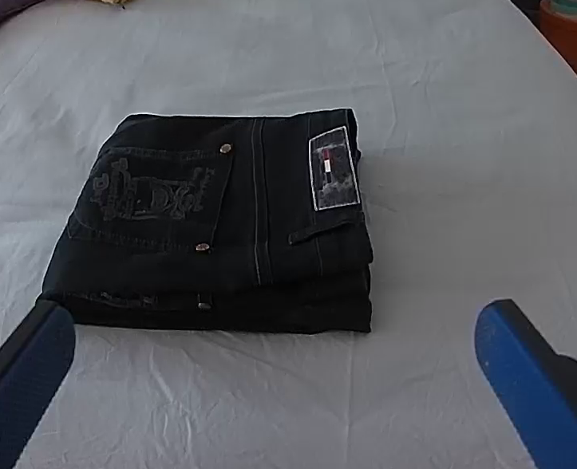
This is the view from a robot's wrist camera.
Point to the pants, then give the depth in centimetres.
Answer: (225, 222), 37.2 cm
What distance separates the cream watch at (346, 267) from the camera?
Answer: No cream watch in this image
The surface at (471, 414) is how far from the camera?
Answer: 29.5 cm
